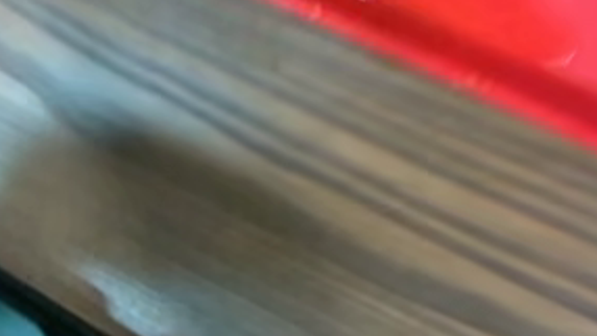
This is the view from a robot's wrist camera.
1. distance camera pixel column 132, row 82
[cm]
28.4
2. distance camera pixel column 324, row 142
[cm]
26.5
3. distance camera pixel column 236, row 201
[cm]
27.9
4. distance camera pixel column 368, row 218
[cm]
26.4
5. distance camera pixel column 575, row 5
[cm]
23.3
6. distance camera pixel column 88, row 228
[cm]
30.2
